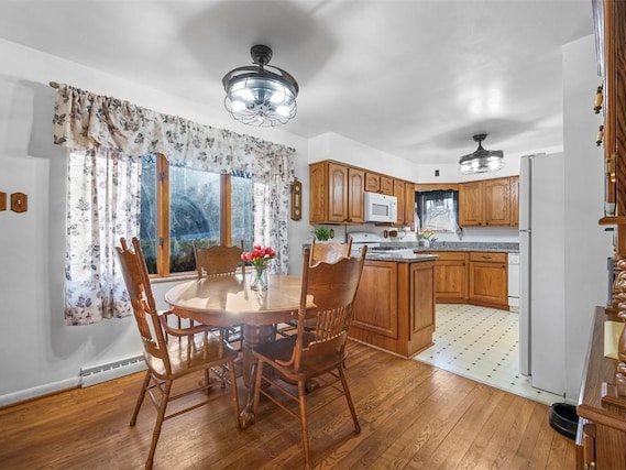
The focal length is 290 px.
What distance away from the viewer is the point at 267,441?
1.58 m

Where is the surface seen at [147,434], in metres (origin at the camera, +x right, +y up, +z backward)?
(-0.93, -1.12, -1.61)

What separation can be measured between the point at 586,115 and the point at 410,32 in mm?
1235

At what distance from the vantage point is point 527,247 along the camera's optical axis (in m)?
2.33

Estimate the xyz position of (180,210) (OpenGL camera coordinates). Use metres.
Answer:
(-1.32, 0.24, -2.86)

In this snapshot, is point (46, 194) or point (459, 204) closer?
point (46, 194)

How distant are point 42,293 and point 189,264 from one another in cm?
116

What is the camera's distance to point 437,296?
4828mm

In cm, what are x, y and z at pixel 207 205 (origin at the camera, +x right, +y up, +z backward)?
(-113, 32, -307)

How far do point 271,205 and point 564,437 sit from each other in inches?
115

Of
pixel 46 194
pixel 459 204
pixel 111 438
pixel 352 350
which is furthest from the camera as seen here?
pixel 459 204

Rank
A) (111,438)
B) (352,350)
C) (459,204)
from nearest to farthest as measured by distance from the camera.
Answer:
(111,438)
(352,350)
(459,204)

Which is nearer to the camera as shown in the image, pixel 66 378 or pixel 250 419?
pixel 250 419

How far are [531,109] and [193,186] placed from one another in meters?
3.58

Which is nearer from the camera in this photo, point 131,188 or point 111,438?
point 111,438

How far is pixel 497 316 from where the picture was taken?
4.11 meters

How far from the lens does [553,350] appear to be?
2.18 meters

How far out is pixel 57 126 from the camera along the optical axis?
6.45 ft

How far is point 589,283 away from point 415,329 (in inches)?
50.1

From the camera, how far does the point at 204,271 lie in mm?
2703

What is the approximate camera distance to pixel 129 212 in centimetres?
234

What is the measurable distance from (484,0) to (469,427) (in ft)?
7.95

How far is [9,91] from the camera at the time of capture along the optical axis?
1884 millimetres
